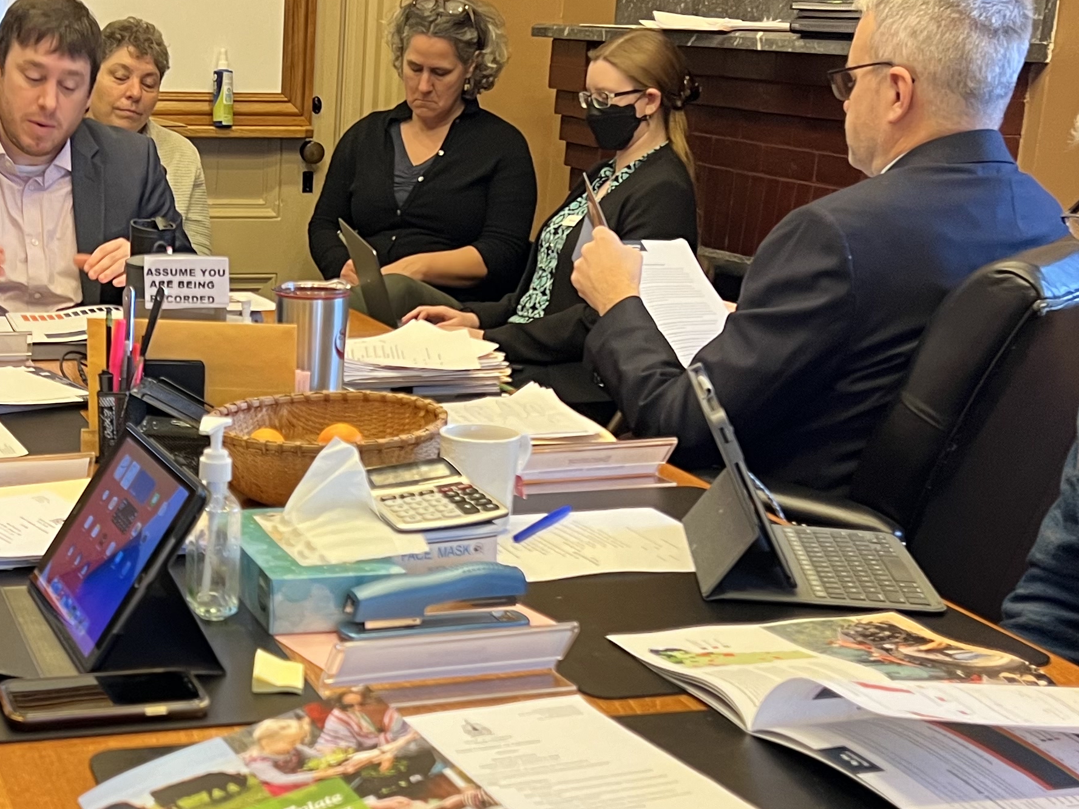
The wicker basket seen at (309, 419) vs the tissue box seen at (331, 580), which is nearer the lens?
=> tissue box
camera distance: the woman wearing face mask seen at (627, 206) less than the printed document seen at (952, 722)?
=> No.
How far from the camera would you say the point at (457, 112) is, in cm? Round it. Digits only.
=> 519
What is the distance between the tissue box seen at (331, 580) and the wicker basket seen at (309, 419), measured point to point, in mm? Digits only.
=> 426
